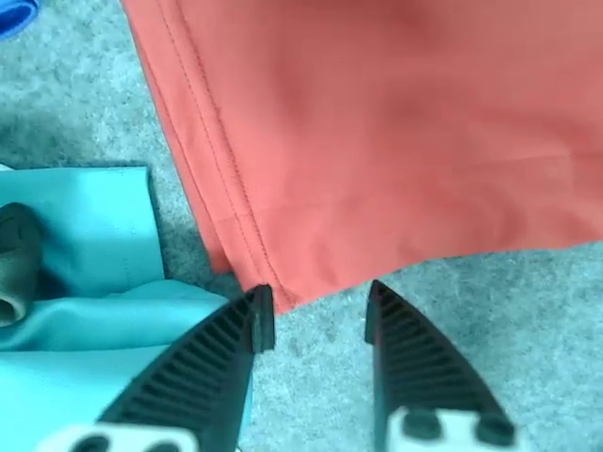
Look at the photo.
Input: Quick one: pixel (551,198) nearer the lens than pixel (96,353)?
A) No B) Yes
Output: A
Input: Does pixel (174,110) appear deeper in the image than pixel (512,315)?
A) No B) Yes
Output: A
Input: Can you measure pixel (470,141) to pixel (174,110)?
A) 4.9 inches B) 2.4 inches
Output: A
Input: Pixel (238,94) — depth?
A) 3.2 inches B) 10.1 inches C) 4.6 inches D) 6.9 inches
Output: D
